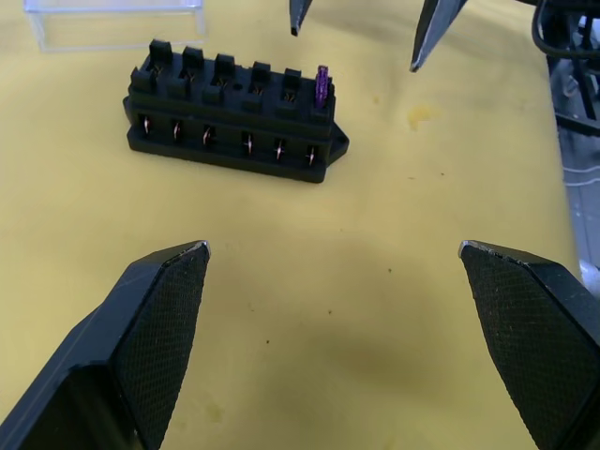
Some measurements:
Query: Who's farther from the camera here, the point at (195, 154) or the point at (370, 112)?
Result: point at (370, 112)
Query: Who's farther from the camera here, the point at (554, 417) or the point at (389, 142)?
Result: point at (389, 142)
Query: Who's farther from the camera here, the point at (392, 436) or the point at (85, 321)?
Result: point at (392, 436)
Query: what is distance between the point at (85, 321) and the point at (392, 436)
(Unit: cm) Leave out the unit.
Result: 9.8
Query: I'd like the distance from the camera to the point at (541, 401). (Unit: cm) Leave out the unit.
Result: 6.9
